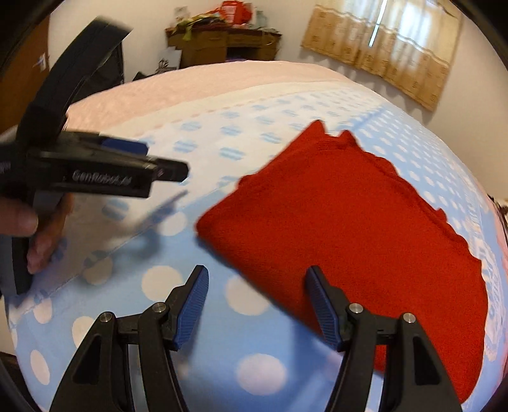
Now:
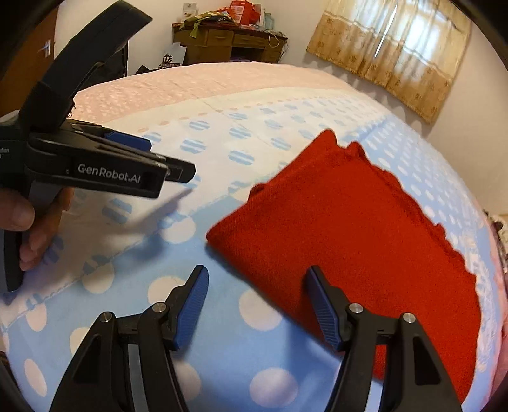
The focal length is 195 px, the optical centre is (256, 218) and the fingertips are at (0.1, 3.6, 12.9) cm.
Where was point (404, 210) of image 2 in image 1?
[401, 196]
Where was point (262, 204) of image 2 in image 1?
[248, 195]
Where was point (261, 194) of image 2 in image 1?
[247, 184]
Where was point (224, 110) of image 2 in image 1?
[216, 110]
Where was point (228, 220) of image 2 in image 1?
[214, 210]
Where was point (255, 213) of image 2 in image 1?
[242, 203]
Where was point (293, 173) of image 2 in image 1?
[280, 163]
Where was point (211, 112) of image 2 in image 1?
[203, 113]
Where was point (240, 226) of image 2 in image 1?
[227, 216]
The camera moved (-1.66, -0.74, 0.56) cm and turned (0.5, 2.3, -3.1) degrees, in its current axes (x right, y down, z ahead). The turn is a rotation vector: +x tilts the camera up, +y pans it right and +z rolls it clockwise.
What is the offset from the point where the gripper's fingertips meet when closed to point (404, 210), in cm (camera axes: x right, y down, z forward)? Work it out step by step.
In image 1: (401, 196)
Lens distortion: too large to triangulate
Depth ≈ 21.9 cm
Right of the camera ≈ 21.1 cm
Down from the camera ≈ -1.1 cm
From the fingertips = (right, down, depth) − fingertips = (21.1, -1.1, 21.9) − (0.1, 3.6, 12.9) = (21.0, -4.7, 9.0) cm
Between the fingers? no
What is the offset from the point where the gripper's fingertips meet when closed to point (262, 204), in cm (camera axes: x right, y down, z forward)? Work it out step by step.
In image 1: (248, 195)
Lens distortion: small
With the camera's turn undone = (248, 195) rotated by (-0.5, -2.3, 3.1) degrees = (241, 196)
Disparity in x = 241 − 262 = -21 px
Pixels from centre = 241 − 256 = -15 px
Depth = (focal length × move right − pixels from centre × move ahead) ÷ disparity = (195 × (-1.66) − (-15) × 0.56) ÷ (-21) = (-323.7 − (-8.4)) ÷ (-21) = -315.3 ÷ (-21) = 15.0 cm
Right of the camera = (x − centre x) × depth ÷ focal length = (262 − 256) × 15.0 ÷ 195 = 0.5 cm
Down from the camera = (y − centre y) × depth ÷ focal length = (204 − 218) × 15.0 ÷ 195 = -1.1 cm
From the fingertips = (right, down, depth) − fingertips = (0.5, -1.1, 15.0) − (0.1, 3.6, 12.9) = (0.4, -4.7, 2.1) cm
Between the fingers? no
